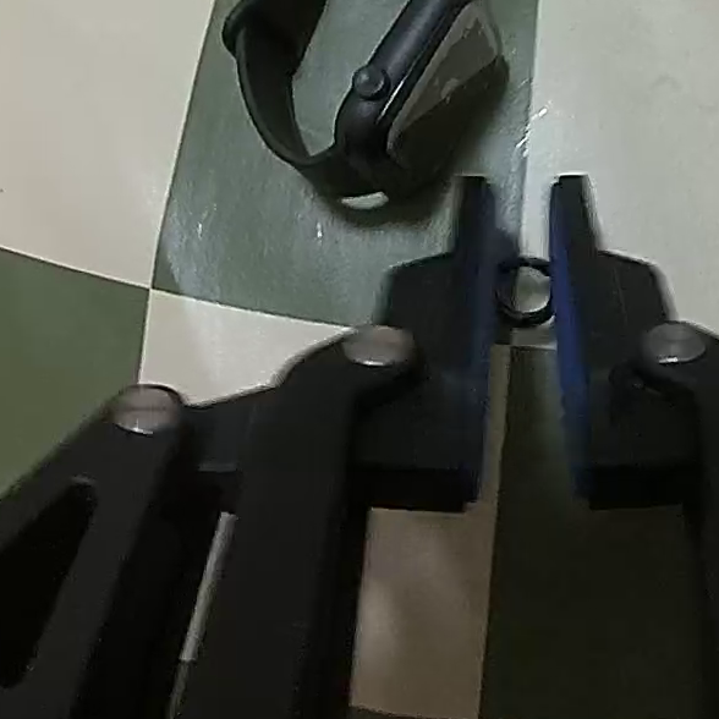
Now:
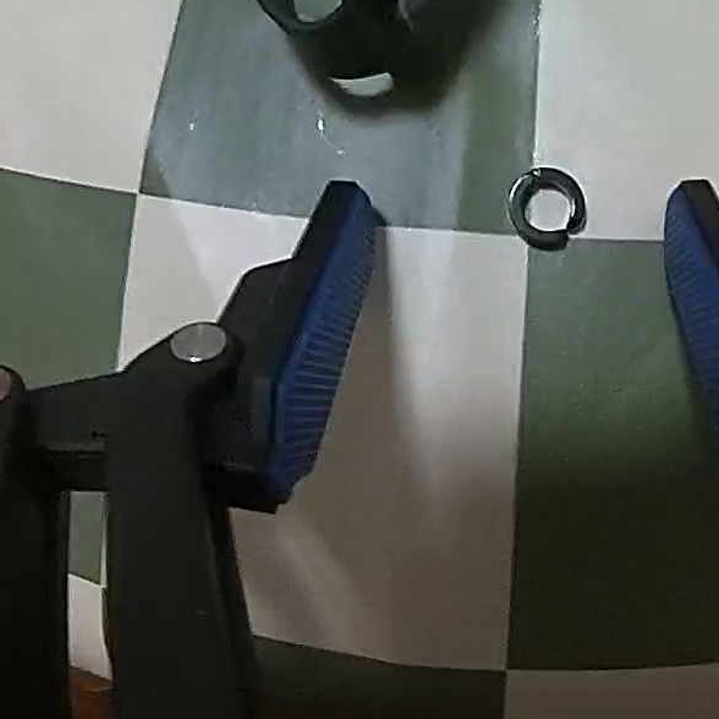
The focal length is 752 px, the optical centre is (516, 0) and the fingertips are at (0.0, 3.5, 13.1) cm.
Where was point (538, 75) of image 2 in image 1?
[524, 194]
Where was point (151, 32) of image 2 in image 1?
[160, 133]
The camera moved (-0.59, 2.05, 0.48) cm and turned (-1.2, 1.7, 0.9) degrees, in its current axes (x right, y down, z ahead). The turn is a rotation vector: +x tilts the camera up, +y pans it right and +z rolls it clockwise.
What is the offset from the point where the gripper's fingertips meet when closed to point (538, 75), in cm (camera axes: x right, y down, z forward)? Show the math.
In image 1: (524, 194)
Lens distortion: small
Corrected for the turn = (524, 194) rotated by (1.2, -1.7, -0.9) degrees = (505, 177)
Parallax in y = 177 - 75 = 102 px
Pixels from centre = 177 - 0 = 177 px
Depth = (focal length · move down - pixels from centre · move ahead) / parallax = (752 · 2.05 - 177 · 0.48) / 102 = (1541.6 - 84.96) / 102 = 1456.64 / 102 = 14.3 cm
Right of the camera = (x - centre x) · depth / focal length = (538 - 516) · 14.3 / 752 = 0.4 cm
Down from the camera = (y - centre y) · depth / focal length = (75 - 0) · 14.3 / 752 = 1.4 cm
From the fingertips = (right, down, depth) - fingertips = (0.4, 1.4, 14.3) - (0.0, 3.5, 13.1) = (0.4, -2.1, 1.2) cm
Between the fingers? no
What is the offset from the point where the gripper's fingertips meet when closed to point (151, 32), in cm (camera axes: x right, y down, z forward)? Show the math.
In image 1: (160, 133)
Lens distortion: too large to triangulate
Depth by eye ≈ 14.1 cm
Right of the camera ≈ -7.5 cm
Down from the camera ≈ 0.6 cm
From the fingertips = (right, down, depth) - fingertips = (-7.5, 0.6, 14.1) - (0.0, 3.5, 13.1) = (-7.5, -2.9, 1.0) cm
Between the fingers? no
